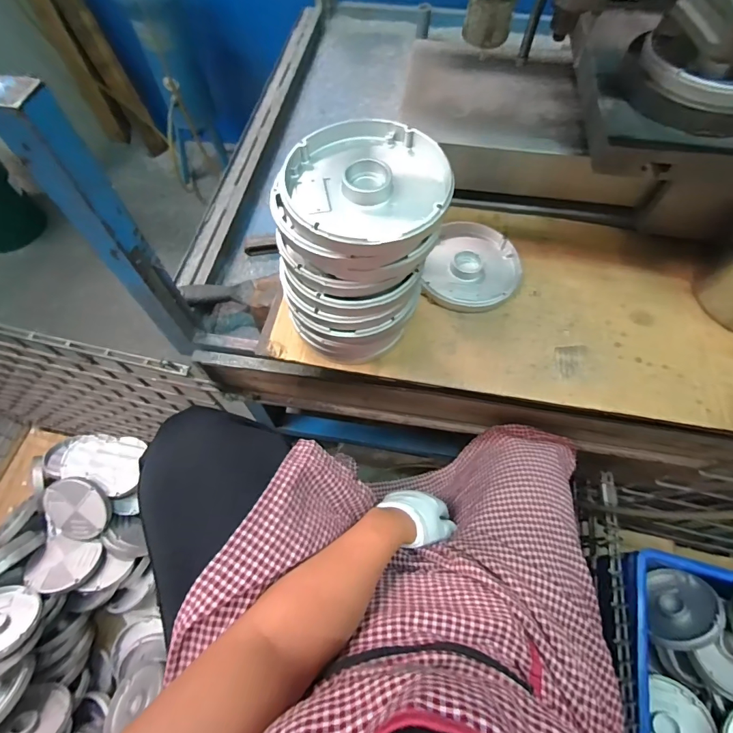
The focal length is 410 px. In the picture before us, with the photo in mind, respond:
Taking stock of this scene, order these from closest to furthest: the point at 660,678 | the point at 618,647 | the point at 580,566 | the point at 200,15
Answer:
the point at 580,566, the point at 618,647, the point at 660,678, the point at 200,15

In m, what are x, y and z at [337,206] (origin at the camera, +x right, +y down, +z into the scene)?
(-0.024, -0.134, 0.347)

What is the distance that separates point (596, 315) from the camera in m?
0.538

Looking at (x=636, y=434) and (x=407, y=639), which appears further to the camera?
(x=636, y=434)

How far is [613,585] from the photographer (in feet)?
2.284

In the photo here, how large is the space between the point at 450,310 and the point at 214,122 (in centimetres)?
152.3

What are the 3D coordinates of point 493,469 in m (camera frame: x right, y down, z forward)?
(0.186, 0.151, 0.605)

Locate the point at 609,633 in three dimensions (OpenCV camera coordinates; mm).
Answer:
(398, 437, 678)

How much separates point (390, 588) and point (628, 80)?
62.1 cm

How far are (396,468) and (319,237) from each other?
0.923 meters

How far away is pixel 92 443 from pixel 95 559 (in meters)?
0.255

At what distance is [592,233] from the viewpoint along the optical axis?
0.601 m

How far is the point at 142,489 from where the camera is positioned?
418mm

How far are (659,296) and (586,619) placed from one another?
412mm

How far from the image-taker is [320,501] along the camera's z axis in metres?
0.472

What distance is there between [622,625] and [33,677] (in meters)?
1.080

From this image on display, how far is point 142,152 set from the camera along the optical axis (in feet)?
6.129

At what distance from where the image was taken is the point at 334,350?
0.477m

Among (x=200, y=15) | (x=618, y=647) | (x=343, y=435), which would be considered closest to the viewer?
(x=618, y=647)

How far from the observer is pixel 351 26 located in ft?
3.673

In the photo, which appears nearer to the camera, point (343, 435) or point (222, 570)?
point (222, 570)

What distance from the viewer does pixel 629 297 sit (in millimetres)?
554
